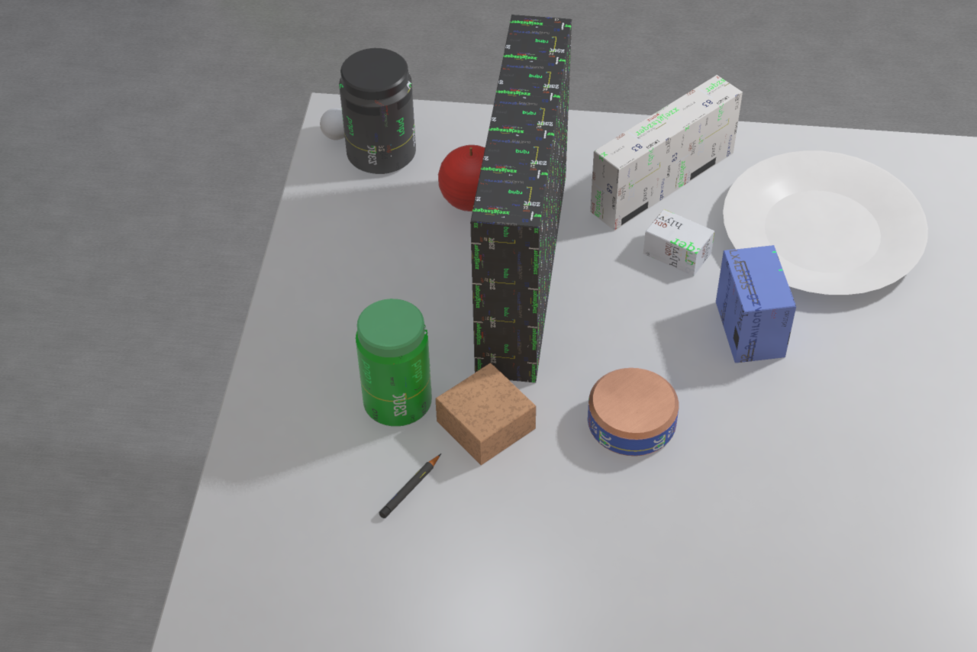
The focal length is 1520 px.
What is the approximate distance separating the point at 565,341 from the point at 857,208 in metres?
0.37

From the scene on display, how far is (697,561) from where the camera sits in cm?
135.0

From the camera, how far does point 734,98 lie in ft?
5.33

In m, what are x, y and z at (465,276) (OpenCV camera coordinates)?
(-0.023, -0.051, 1.578)

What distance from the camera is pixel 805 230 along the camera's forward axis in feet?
5.28

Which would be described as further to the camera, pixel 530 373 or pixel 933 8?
pixel 933 8

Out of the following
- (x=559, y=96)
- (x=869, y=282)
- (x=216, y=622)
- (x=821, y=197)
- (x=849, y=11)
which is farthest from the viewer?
(x=849, y=11)

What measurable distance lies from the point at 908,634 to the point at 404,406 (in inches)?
19.42

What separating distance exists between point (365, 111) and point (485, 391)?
359 mm

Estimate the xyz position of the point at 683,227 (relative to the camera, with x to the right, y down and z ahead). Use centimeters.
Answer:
(20.2, -10.3, 157.2)

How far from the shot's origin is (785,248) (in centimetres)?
159.3

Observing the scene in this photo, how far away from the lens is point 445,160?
5.286ft

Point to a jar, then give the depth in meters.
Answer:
[394,362], 1.374 meters

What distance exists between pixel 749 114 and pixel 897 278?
3.961 feet

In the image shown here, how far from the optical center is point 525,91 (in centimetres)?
143.7

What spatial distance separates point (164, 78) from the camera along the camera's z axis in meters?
2.79

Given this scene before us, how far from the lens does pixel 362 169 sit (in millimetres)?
1674

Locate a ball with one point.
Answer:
(333, 124)

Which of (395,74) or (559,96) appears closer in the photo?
(559,96)
